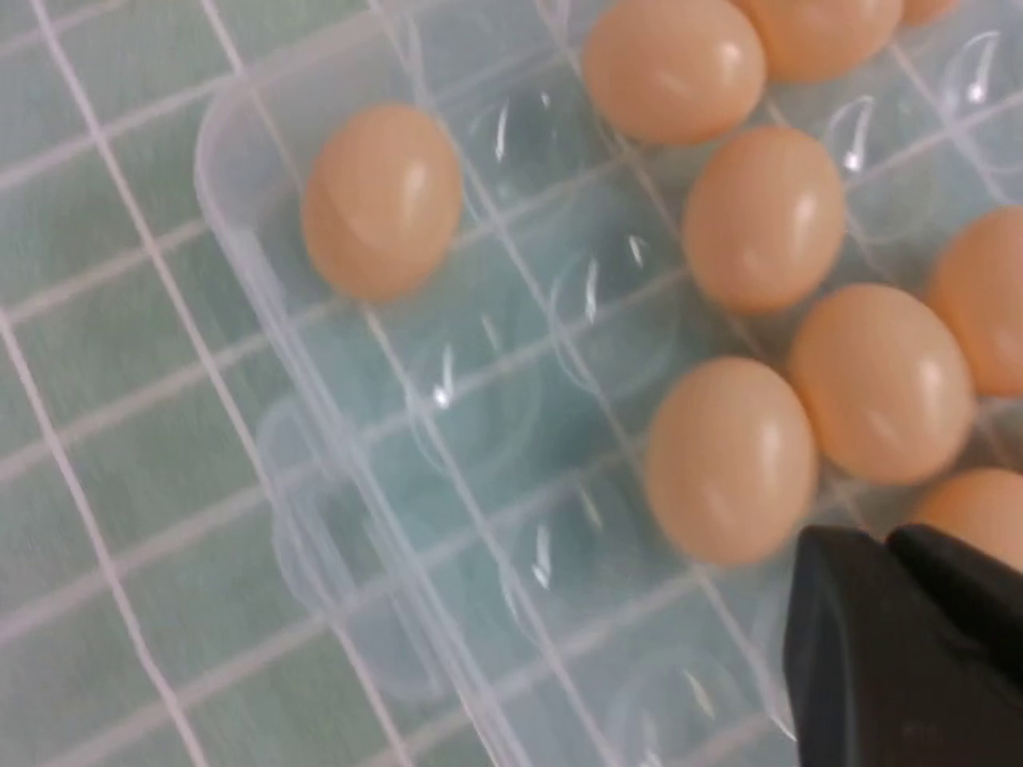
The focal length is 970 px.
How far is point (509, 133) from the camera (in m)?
0.31
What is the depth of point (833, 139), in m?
0.31
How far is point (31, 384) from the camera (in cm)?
29.3
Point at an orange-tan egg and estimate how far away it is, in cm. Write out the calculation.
Pixel: (381, 206)
Edge pixels: (352, 296), (414, 109)
Span in pixels = sqrt((414 - 352)^2 + (296 - 109)^2) = 197 px
Physical span ≈ 5.5 cm
Depth = focal length * physical span / span in pixels = 970 * 5.5 / 197 = 27.1 cm
